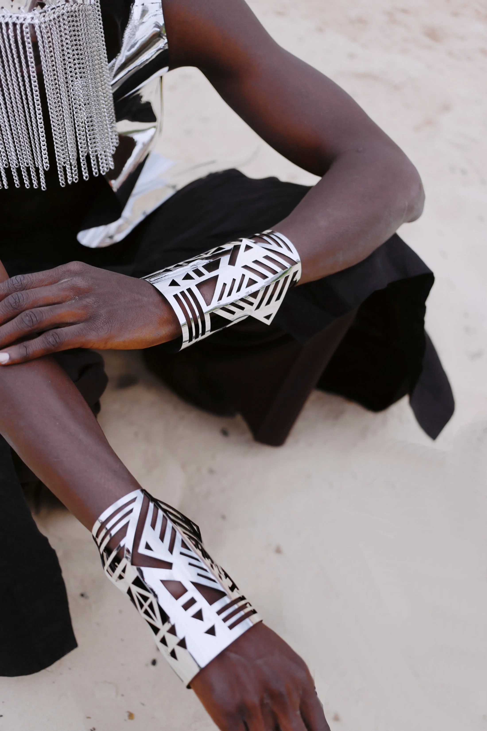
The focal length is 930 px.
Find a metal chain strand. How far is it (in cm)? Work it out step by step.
Pixel: (31, 111)
Edges: (17, 25), (42, 189)
Size in pixels = sqrt((42 - 17)**2 + (189 - 25)**2) = 166 px
Real size ~ 15.5 cm
Distance = focal length * real size / size in pixels = 930 * 15.5 / 166 = 86.8 cm
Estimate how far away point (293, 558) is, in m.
1.004
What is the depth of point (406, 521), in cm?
104.4
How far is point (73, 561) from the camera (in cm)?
96.8
